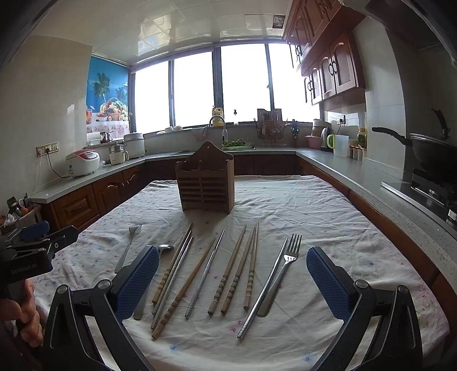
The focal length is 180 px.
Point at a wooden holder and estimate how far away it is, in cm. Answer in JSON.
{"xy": [205, 185], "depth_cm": 45.0}
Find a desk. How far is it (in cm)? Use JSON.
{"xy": [328, 214], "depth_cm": 40.7}
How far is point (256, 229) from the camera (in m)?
0.371
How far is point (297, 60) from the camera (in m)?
1.341
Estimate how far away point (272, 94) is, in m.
1.898
